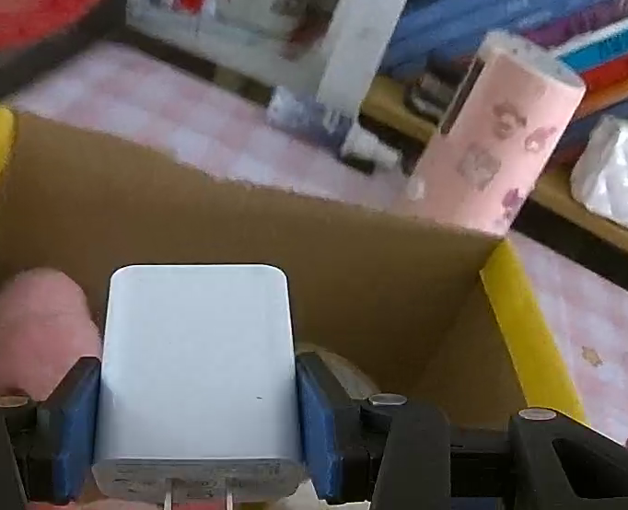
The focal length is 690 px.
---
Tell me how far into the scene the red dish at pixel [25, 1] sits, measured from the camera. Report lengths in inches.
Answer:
Approx. 18.2 inches.
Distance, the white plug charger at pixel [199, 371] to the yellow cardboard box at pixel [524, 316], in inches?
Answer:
Approx. 8.1 inches.
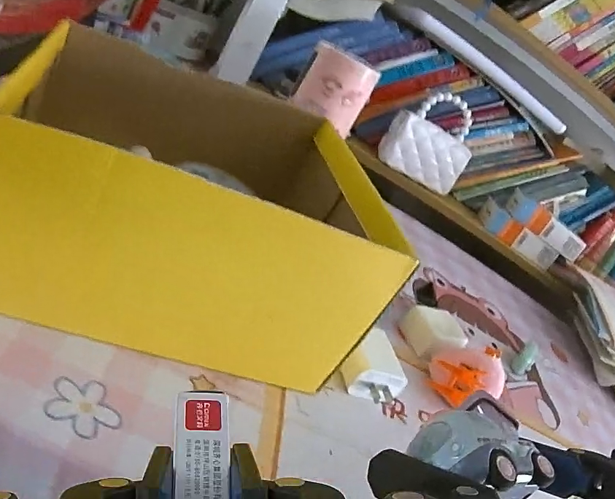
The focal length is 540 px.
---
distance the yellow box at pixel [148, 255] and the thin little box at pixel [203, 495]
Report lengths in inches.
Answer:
Approx. 7.0 inches.
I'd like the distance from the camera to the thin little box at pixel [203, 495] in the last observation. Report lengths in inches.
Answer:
Approx. 4.0 inches.
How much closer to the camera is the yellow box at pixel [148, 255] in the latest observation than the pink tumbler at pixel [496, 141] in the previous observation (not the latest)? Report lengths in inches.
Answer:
7.6 inches.
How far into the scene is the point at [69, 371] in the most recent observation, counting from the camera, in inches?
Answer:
Approx. 10.3 inches.
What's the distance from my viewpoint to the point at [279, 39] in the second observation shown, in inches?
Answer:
Approx. 30.6 inches.
